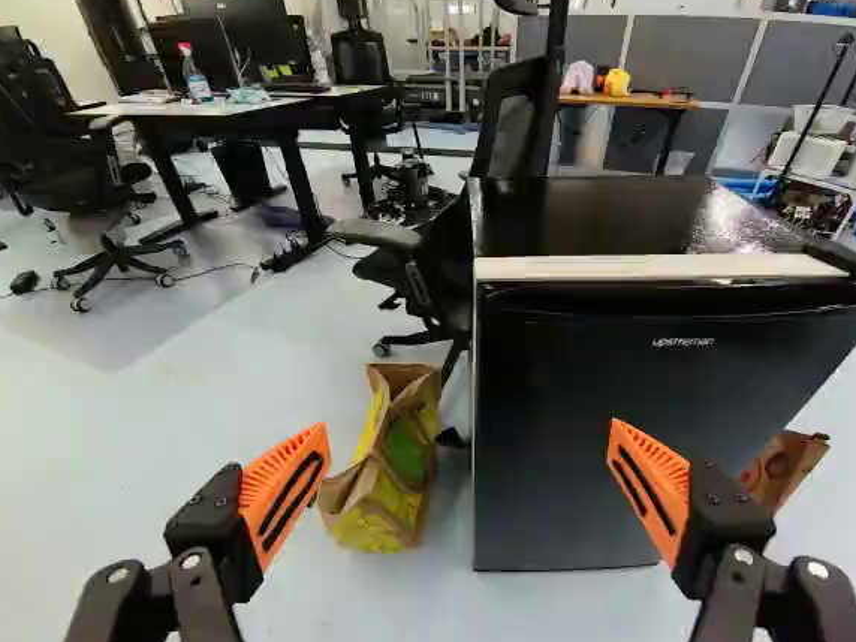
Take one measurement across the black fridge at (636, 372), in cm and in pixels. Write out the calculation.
Real span ≈ 45.1 cm
Endpoints: (475, 374), (834, 370)
Span in pixels = sqrt((834 - 475)^2 + (374 - 370)^2) = 359 px
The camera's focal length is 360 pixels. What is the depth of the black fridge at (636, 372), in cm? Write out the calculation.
Distance from the camera = focal length * real span / span in pixels = 360 * 45.1 / 359 = 45.2 cm
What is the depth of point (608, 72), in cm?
239.4
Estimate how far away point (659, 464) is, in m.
0.141
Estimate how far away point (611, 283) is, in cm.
37.2
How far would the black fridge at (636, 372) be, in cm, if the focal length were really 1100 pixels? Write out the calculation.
Distance from the camera = focal length * real span / span in pixels = 1100 * 45.1 / 359 = 138.2 cm
